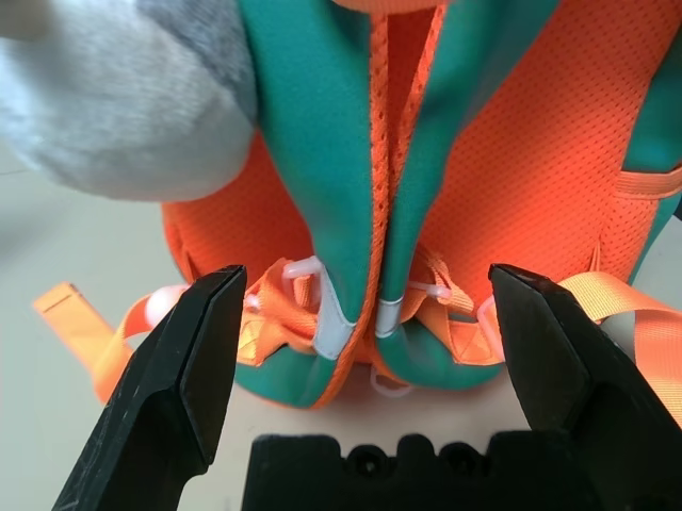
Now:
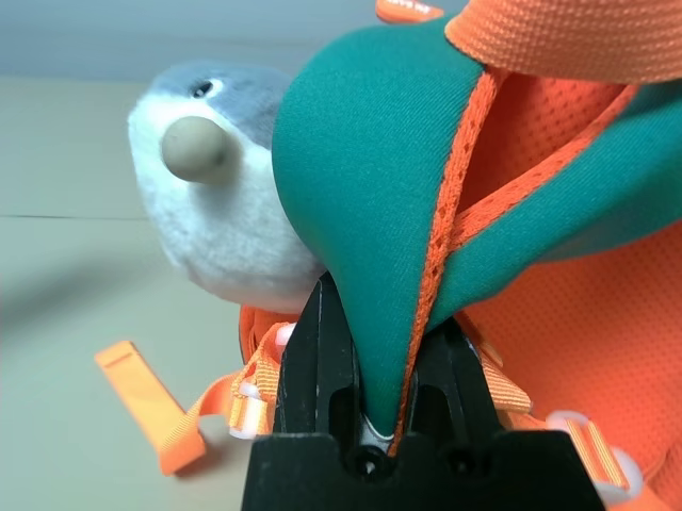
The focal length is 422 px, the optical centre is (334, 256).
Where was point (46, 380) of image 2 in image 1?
out of view
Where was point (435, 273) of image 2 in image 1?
moved
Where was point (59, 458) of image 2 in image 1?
out of view
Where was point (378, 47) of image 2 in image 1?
out of view
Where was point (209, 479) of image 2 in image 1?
hidden
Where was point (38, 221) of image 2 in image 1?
out of view
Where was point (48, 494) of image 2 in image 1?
out of view
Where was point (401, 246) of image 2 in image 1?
moved
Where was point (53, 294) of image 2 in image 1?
out of view
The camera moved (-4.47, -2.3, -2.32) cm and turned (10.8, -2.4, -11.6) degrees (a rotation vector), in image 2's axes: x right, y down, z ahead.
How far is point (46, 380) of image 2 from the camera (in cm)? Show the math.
In image 1: out of view, so can't triangulate
Depth by eye ≈ 29.7 cm
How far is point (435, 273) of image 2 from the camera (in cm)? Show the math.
In image 1: it moved, so can't triangulate
Depth by eye ≈ 7.1 cm
